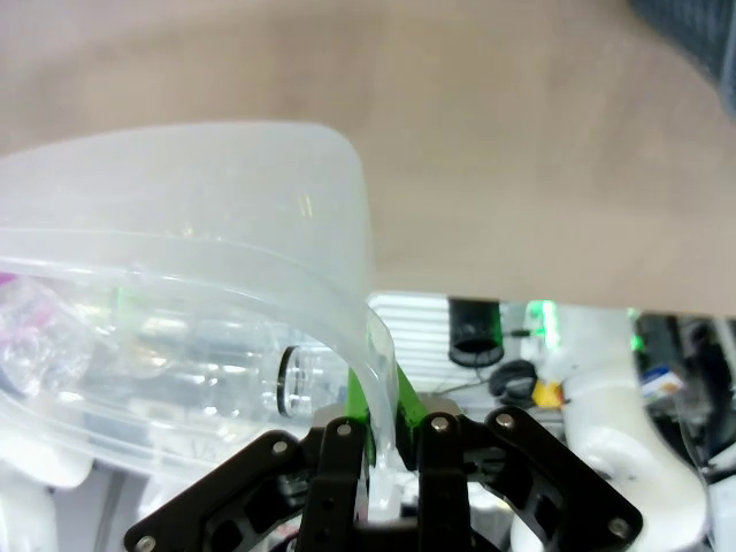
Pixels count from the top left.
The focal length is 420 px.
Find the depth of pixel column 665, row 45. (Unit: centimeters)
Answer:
19 centimeters
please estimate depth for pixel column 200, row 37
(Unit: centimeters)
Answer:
23 centimeters
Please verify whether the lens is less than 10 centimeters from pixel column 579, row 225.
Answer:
nope
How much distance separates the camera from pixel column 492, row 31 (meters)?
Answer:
0.22 meters
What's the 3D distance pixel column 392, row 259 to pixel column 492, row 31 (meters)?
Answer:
0.22 meters
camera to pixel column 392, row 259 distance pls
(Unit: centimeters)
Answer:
38 centimeters
